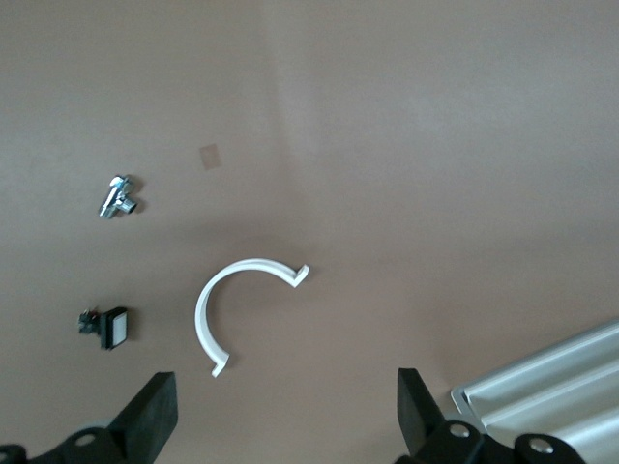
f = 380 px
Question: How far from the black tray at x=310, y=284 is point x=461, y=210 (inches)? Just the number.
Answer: no black tray in this image

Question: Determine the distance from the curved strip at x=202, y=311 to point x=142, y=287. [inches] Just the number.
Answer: 3.5

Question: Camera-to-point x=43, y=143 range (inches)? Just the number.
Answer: 18.9

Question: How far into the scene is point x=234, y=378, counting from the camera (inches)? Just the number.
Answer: 21.1

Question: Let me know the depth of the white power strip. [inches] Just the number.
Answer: white power strip not visible

